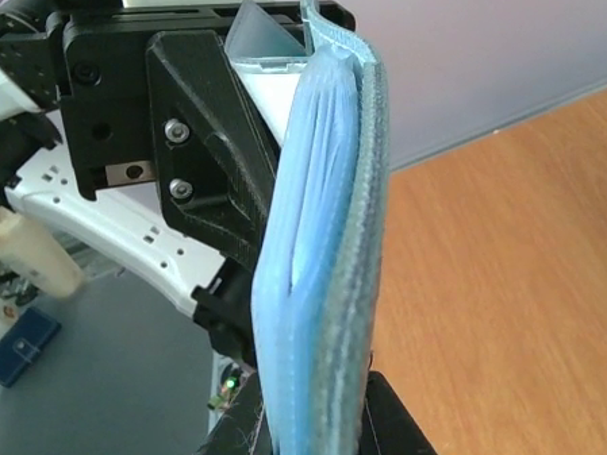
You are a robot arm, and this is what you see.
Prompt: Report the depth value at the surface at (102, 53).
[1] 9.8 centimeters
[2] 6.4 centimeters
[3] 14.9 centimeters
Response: 3

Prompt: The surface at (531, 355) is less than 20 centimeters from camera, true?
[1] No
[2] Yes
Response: 1

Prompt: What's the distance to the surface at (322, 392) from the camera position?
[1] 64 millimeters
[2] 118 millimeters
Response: 1

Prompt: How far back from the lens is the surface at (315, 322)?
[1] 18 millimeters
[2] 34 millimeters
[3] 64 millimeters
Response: 3

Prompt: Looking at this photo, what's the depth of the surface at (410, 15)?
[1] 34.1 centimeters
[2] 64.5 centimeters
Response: 2

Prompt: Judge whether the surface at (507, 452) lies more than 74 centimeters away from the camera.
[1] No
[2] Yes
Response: 1

